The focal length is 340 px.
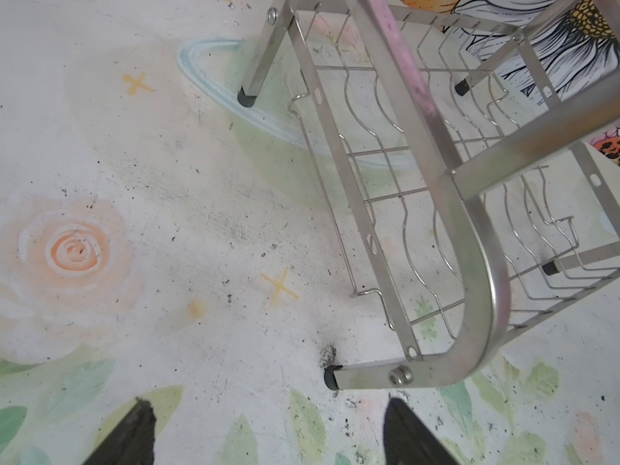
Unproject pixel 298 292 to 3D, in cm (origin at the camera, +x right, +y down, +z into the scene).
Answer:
(-1.0, 4.2, 26.0)

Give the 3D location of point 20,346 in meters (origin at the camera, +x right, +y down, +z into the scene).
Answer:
(-0.156, 0.058, 0.170)

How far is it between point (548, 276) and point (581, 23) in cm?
31.2

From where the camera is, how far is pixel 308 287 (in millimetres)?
265

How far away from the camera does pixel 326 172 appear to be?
313 mm

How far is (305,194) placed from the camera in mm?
293

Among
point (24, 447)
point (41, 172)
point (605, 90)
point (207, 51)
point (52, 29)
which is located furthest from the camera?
point (207, 51)

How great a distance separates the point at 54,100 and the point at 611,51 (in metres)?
0.65

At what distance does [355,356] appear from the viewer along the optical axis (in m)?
0.27

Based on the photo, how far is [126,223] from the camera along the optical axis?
0.22m

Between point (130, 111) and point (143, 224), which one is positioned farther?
point (130, 111)

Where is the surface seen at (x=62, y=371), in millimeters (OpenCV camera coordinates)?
(-136, 72, 175)

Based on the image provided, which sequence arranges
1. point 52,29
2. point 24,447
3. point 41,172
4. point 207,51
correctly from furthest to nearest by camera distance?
point 207,51, point 52,29, point 41,172, point 24,447

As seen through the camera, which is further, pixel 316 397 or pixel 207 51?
pixel 207 51

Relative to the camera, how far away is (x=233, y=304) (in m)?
0.23

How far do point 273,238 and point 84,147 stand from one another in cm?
14.6

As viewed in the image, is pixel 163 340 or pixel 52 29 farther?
pixel 52 29

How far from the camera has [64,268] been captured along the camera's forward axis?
0.626 feet

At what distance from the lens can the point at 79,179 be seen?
0.21 m

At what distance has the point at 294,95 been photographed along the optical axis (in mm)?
327

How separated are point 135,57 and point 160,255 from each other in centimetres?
15.6

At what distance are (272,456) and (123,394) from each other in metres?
0.10

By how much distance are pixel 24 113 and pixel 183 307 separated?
0.16 m
